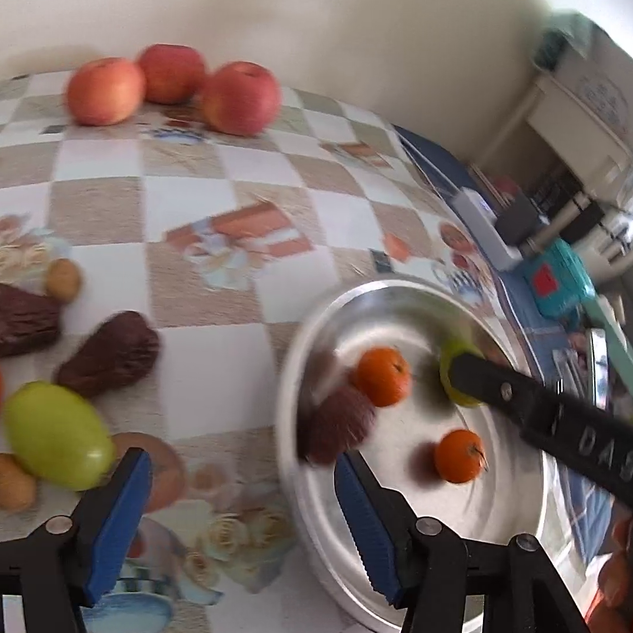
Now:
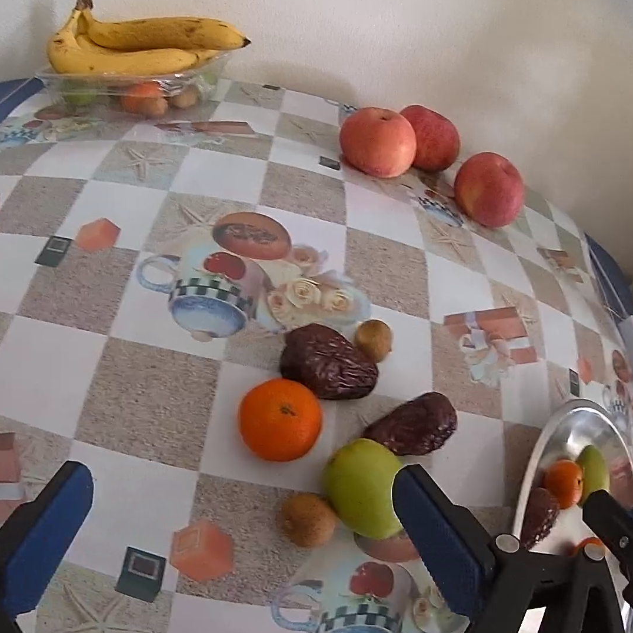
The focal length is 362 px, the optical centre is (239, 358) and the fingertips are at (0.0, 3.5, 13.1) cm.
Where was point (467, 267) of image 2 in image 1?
[201, 177]
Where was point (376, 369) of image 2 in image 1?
[57, 308]
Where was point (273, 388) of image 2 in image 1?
out of view
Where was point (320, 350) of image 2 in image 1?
out of view
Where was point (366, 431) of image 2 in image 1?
[58, 376]
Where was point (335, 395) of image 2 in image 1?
[13, 347]
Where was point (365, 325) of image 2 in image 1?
[49, 268]
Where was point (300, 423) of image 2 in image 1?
out of view
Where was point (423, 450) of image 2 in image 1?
[125, 380]
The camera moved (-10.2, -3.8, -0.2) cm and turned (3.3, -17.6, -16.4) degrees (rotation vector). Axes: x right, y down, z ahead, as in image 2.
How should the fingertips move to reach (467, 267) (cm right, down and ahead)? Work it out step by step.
Same point in image 1: (201, 177)
Lens distortion: too large to triangulate
Depth ≈ 24.8 cm
Right of the camera ≈ 18.8 cm
Down from the camera ≈ -7.5 cm
Offset = (right, down, depth) - fingertips = (18.8, -7.5, 24.8) - (0.0, 3.5, 13.1) = (18.8, -11.0, 11.7) cm
Would closing now pinch that exact spot? no
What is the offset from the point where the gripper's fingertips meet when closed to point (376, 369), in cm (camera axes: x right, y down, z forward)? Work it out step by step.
Same point in image 1: (57, 308)
Lens distortion: too large to triangulate
Depth ≈ 18.4 cm
Right of the camera ≈ 7.3 cm
Down from the camera ≈ 0.6 cm
Offset = (right, down, depth) - fingertips = (7.3, 0.6, 18.4) - (0.0, 3.5, 13.1) = (7.3, -2.9, 5.3) cm
Would closing now pinch that exact spot? no
